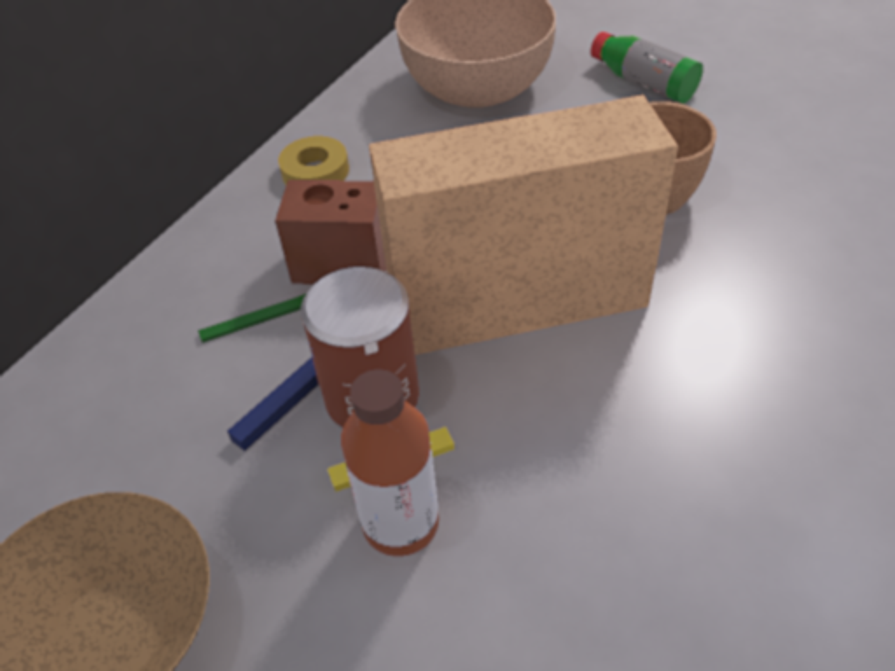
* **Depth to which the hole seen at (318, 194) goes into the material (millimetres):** 10
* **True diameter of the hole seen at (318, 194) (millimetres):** 27
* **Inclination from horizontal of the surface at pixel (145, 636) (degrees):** 0
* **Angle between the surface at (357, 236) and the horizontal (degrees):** 90
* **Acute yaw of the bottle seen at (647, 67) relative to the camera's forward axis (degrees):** 43
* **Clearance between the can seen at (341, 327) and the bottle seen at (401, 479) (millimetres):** 47
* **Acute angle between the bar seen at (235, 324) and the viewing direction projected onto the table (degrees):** 70
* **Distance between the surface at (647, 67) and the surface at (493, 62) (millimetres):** 174
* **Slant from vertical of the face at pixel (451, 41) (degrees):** 39
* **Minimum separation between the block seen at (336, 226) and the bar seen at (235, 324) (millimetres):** 12
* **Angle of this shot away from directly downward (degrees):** 41
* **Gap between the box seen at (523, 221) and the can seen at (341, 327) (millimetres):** 10
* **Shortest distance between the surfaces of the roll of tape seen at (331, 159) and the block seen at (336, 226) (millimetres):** 71
